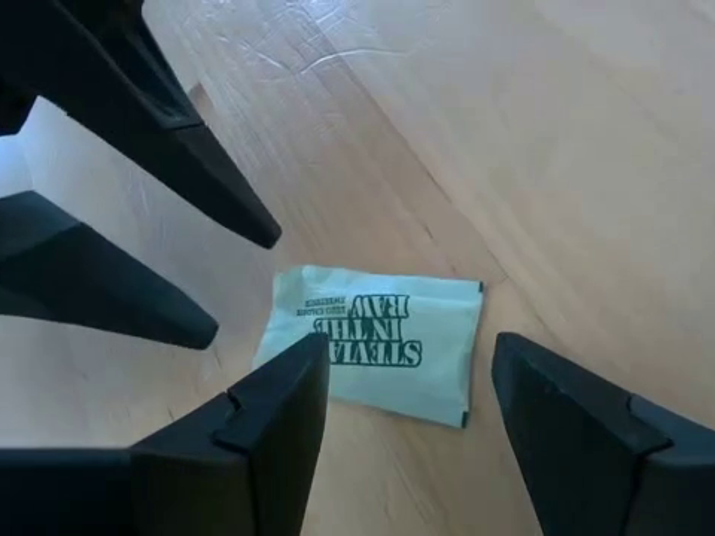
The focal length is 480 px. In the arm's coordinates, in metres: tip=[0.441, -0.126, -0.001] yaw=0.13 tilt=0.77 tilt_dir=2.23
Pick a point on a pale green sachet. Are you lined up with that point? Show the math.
Pale green sachet: at (371, 341)
Where the gripper would land if lowered straight down: (418, 356)
Error right in the picture ≈ -0.012 m
Error up in the picture ≈ 0.005 m
Picture right, in the arm's axes = (cos(yaw), sin(yaw)) = (cos(0.13), sin(0.13)) = (0.992, 0.130)
Picture up, in the arm's axes = (-sin(yaw), cos(yaw)) = (-0.130, 0.992)
Move = error right × picture right + error up × picture up = -0.012 × (0.992, 0.130) + 0.005 × (-0.130, 0.992) = (-0.013, 0.003) m
Goal = tip + move = (0.441, -0.126) + (-0.013, 0.003) = (0.428, -0.123) m
Distance to move = √((-0.013)² + 0.003²) = 0.013 m
Lined up (within 0.02 m)? 0.013 < 0.02, so yes
